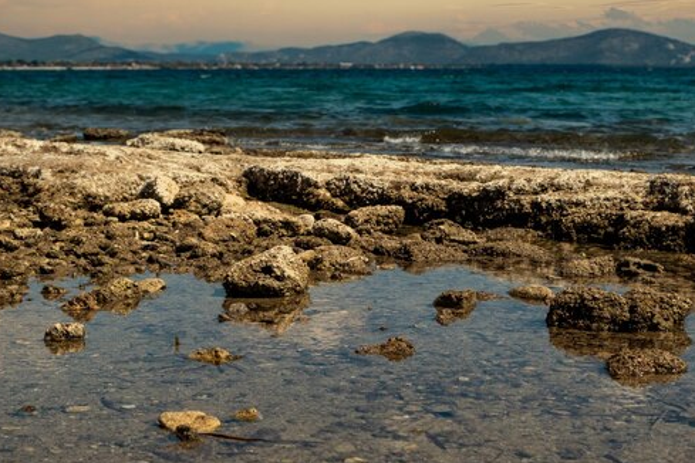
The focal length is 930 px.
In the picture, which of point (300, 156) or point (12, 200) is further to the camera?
point (300, 156)

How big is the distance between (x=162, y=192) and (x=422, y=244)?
13.5 feet

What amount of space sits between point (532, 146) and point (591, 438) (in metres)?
24.2

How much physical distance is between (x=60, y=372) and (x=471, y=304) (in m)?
4.20

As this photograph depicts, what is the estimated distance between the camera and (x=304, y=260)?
452 inches

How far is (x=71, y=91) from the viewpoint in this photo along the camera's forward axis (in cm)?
7497

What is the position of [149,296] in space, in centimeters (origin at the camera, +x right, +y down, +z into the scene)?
(-212, 69, 1008)

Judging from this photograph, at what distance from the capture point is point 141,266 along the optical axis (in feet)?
38.1

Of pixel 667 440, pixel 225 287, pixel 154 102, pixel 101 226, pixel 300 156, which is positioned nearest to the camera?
pixel 667 440

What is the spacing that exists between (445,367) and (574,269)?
14.2 ft

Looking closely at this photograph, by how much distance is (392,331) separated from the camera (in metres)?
8.79

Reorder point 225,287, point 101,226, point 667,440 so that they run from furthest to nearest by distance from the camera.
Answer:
point 101,226, point 225,287, point 667,440

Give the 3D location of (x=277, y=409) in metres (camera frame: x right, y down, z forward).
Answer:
(-0.50, 1.28, 6.74)

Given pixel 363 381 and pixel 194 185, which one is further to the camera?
pixel 194 185

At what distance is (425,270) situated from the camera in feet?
38.2

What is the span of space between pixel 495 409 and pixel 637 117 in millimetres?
37139

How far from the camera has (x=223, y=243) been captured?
1278cm

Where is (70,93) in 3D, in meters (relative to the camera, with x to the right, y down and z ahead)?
(-21.32, -10.66, 72.09)

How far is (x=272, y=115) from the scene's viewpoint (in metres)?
43.4

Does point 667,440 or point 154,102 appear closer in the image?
point 667,440

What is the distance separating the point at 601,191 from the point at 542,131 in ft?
67.9

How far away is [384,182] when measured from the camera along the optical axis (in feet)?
49.7

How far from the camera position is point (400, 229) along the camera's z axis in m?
14.3
